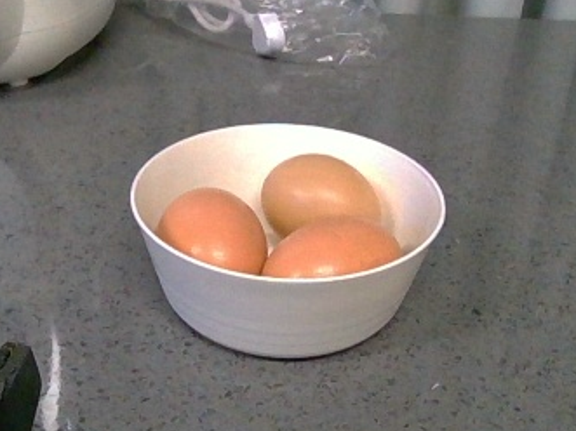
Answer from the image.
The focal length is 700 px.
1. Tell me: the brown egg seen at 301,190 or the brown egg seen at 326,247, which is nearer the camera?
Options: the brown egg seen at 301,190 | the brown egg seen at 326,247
the brown egg seen at 326,247
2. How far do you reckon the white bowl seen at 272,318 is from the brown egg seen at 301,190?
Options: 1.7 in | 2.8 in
2.8 in
